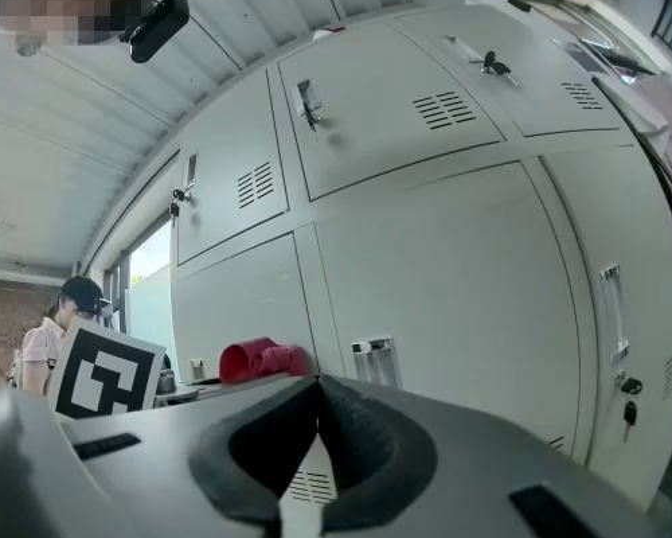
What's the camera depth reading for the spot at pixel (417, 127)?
Approximately 22.7 cm

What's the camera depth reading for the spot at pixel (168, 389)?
Approximately 9.3 cm

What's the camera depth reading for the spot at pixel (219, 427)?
Approximately 5.1 cm

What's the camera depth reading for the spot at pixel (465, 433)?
Approximately 5.0 cm

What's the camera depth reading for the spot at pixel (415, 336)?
Approximately 19.0 cm

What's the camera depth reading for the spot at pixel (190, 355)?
Approximately 28.0 cm

